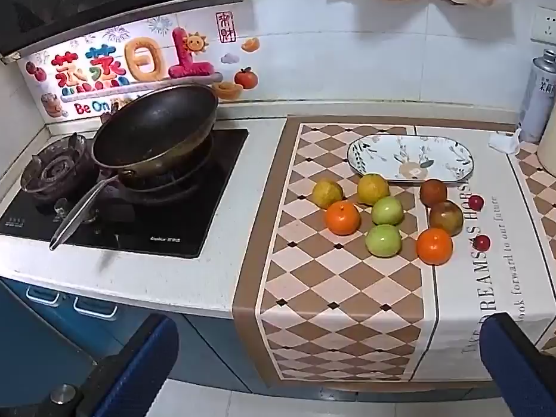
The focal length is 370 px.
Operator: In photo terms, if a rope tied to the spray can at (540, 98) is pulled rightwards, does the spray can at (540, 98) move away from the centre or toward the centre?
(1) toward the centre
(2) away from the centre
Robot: 2
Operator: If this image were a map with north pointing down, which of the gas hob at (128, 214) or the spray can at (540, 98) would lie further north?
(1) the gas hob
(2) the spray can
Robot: 1
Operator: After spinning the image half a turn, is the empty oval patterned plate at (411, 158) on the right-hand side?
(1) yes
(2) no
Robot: 2
